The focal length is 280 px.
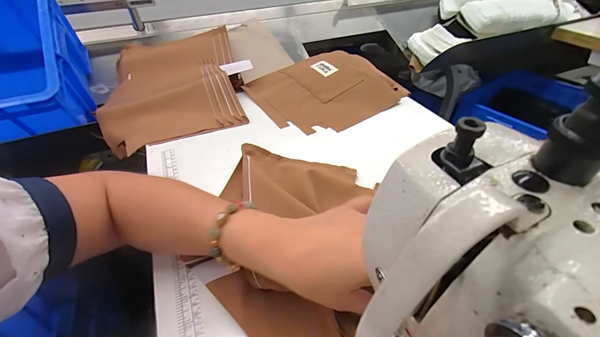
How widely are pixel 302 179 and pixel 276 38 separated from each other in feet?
2.085

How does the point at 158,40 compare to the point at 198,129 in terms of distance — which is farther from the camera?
the point at 158,40

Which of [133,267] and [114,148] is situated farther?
[133,267]

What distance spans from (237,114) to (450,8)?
945mm

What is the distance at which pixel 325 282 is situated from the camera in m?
0.229

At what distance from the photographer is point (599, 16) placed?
3.363 feet

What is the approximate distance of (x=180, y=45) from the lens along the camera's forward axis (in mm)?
787

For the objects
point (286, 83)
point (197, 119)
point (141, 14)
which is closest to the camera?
point (197, 119)

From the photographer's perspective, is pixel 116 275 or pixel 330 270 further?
pixel 116 275

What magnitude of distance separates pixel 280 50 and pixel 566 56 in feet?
4.969

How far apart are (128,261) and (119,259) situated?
0.084ft

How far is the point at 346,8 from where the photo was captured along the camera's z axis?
1.020 meters

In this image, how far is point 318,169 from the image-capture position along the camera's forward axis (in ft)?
1.387

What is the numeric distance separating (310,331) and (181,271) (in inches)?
6.32

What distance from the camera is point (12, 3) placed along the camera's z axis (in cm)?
58.9

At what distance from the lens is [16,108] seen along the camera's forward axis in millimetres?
472

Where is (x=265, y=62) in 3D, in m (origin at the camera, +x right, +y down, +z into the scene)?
(-0.106, -0.328, 0.855)

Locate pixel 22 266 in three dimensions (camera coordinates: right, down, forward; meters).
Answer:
(-0.207, 0.073, 0.206)

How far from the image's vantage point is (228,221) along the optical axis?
0.842 feet

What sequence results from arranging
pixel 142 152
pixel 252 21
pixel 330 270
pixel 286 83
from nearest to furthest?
pixel 330 270 < pixel 142 152 < pixel 286 83 < pixel 252 21

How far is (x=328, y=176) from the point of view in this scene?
1.352ft

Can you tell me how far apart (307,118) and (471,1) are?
830 mm

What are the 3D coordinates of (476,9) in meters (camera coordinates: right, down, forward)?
(0.586, -0.529, 0.922)
